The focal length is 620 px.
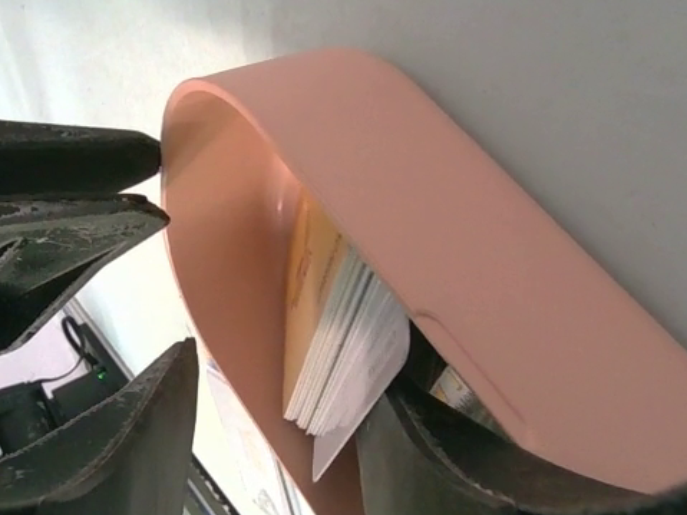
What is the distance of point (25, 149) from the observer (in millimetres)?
152

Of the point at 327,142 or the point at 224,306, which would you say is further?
the point at 224,306

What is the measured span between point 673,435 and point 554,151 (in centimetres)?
5.3

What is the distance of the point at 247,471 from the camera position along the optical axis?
1.093 ft

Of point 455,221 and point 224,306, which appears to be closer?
point 455,221

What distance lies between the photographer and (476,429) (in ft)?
0.306

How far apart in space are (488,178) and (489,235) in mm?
15

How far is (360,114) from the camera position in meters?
0.121

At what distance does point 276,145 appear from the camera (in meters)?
0.110

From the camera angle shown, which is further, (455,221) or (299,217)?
(299,217)

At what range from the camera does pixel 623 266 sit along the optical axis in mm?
118

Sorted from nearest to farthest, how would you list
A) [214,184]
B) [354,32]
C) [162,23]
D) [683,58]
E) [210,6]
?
[683,58], [354,32], [214,184], [210,6], [162,23]

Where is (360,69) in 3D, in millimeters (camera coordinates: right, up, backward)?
(3, 39, -132)

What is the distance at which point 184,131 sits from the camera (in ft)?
0.496

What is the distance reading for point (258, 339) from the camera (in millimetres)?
192

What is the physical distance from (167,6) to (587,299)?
0.597 ft

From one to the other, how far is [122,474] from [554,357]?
6.6cm

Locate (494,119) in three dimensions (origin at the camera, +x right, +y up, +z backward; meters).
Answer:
(0.029, 0.027, -0.128)

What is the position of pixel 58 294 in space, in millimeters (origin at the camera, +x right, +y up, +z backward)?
(-83, -11, -172)

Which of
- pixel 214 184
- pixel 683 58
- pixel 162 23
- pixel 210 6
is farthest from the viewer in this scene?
pixel 162 23

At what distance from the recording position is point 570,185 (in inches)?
4.71

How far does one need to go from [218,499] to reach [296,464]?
0.344m
